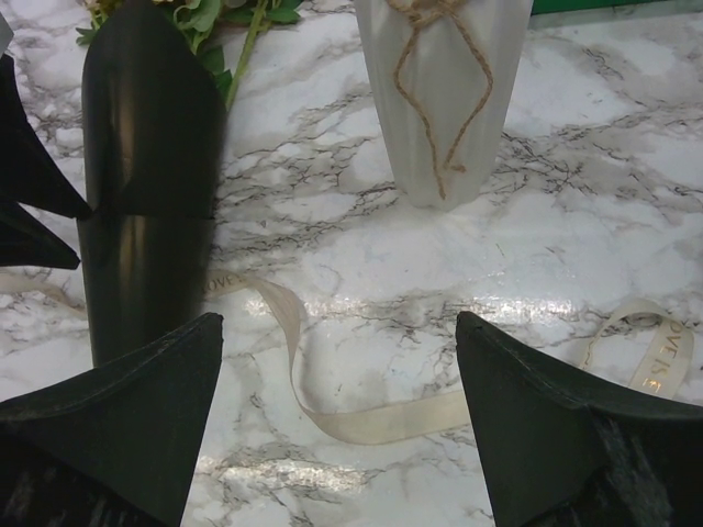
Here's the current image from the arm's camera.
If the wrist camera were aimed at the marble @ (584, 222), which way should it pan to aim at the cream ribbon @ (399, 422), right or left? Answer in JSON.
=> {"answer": "left"}
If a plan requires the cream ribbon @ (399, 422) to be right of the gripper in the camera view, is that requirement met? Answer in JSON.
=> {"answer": "yes"}
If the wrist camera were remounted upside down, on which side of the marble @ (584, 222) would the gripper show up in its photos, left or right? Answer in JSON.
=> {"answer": "right"}
